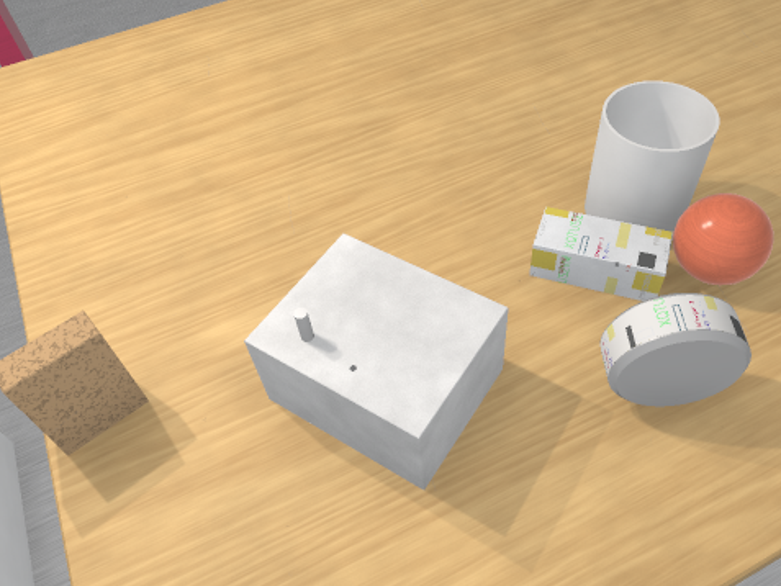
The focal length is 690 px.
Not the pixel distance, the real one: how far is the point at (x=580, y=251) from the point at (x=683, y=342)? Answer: 4.9 inches
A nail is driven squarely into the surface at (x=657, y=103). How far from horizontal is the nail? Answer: 0 deg
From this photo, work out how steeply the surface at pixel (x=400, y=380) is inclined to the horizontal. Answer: 0 deg
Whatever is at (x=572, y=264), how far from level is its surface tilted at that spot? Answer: 90 deg
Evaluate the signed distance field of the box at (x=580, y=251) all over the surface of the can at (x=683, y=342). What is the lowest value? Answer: 2.0 inches
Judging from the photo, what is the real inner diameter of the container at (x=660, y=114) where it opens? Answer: 3.0 inches
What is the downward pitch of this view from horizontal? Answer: 51 deg
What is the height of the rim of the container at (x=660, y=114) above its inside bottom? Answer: 3.6 inches
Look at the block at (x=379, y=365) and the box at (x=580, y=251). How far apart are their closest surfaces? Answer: 3.4 inches
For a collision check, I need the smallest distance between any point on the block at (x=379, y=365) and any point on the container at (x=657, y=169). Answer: 6.0 inches
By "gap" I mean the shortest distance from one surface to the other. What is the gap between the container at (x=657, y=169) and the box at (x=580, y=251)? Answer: 0.5 inches
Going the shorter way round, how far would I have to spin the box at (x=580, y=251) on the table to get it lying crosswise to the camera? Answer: 21 deg
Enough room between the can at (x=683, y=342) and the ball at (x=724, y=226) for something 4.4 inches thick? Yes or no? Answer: No
